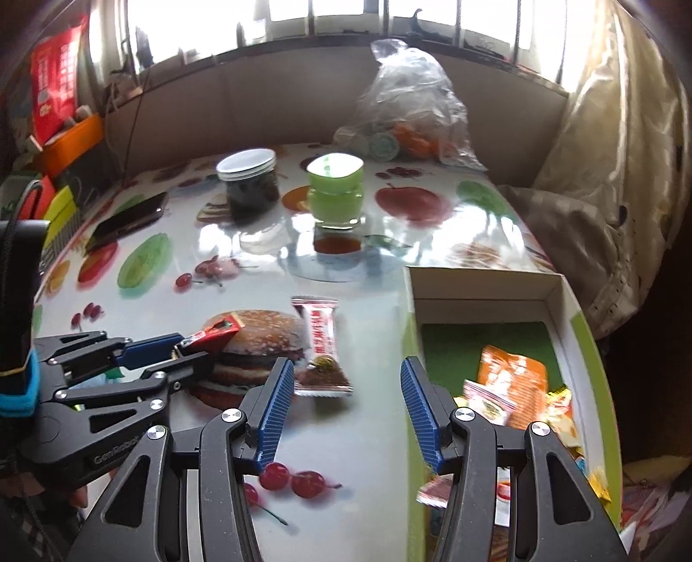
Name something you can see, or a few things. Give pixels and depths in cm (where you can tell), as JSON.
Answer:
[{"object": "box wall", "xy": [413, 303]}, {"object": "snack bar", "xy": [320, 342], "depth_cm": 16.4}]

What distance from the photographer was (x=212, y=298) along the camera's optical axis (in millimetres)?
210

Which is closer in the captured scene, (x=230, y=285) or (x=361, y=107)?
(x=230, y=285)

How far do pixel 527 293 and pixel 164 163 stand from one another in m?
0.691

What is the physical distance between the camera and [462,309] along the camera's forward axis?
0.193 meters

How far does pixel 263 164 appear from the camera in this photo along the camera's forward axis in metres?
0.253

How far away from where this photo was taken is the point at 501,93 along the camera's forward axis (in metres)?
0.360

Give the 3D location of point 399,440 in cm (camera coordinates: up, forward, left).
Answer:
(-8.8, 14.0, -3.3)

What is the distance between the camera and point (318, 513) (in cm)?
11.2

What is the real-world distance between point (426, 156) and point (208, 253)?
0.347 m

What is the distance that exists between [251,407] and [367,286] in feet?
0.493

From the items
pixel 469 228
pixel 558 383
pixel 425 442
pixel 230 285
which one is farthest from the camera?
pixel 469 228

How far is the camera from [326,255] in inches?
9.48

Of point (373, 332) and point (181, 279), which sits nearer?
point (373, 332)

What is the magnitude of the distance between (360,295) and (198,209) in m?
0.257

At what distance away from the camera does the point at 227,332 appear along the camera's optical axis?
163 mm

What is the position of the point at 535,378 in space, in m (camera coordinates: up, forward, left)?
(-0.058, 0.142, -0.131)

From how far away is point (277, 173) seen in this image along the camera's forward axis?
1.177ft
